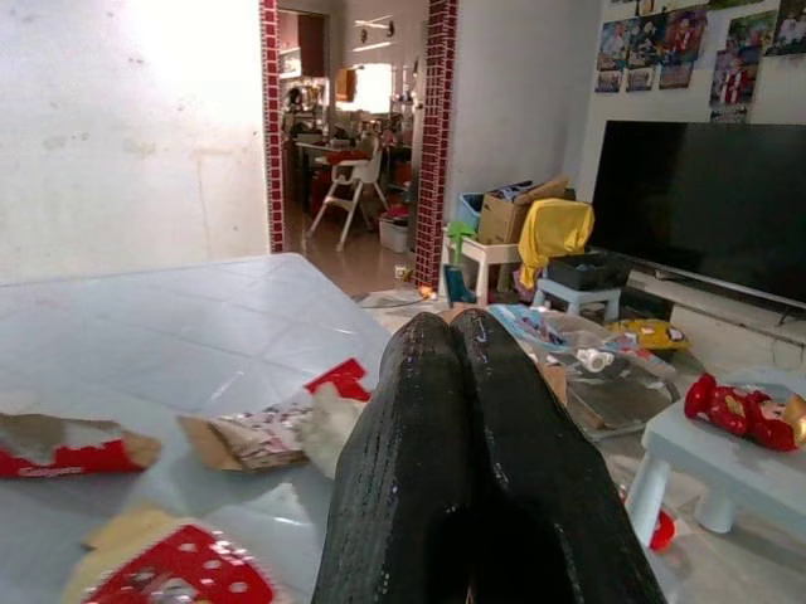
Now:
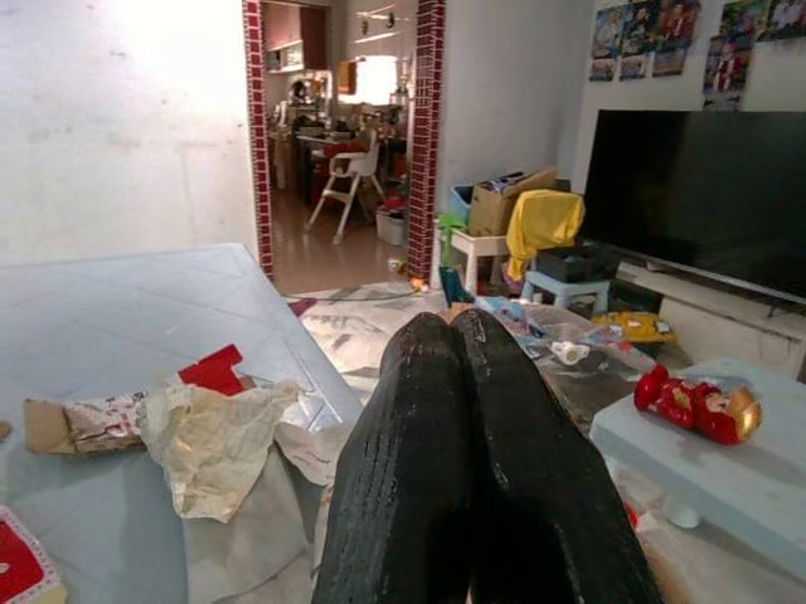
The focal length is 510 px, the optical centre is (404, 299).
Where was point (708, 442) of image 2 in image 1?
[763, 449]
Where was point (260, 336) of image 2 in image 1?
[358, 349]
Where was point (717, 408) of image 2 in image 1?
[772, 415]
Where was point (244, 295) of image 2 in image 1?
[323, 306]
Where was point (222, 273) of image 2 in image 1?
[290, 284]
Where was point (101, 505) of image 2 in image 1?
[285, 522]
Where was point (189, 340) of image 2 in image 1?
[290, 353]
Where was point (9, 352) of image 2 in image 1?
[118, 367]
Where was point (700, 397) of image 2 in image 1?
[755, 404]
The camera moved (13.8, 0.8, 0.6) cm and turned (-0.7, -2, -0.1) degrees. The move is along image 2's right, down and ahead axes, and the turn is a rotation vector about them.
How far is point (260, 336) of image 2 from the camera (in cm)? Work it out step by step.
In image 1: (358, 349)
Lens distortion: small
Corrected for the turn = (358, 349) rotated by (0.7, 2, 0.1) degrees = (376, 343)
Parallax in x = 376 - 260 = 116 px
Pixels from centre = 376 - 404 = -28 px
Depth = (focal length * move right - pixels from centre * move ahead) / parallax = (510 * 13.8 - (-28) * 0.6) / 116 = (7038 - (-16.8)) / 116 = 7054.8 / 116 = 60.8 cm
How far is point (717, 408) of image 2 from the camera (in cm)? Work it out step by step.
In image 1: (772, 415)
Lens distortion: small
Corrected for the turn = (772, 415) rotated by (0.7, 2, 0.1) degrees = (799, 412)
Parallax in x = 799 - 717 = 82 px
Pixels from centre = 799 - 404 = 395 px
Depth = (focal length * move right - pixels from centre * move ahead) / parallax = (510 * 13.8 - 395 * 0.6) / 82 = (7038 - 237) / 82 = 6801 / 82 = 82.9 cm
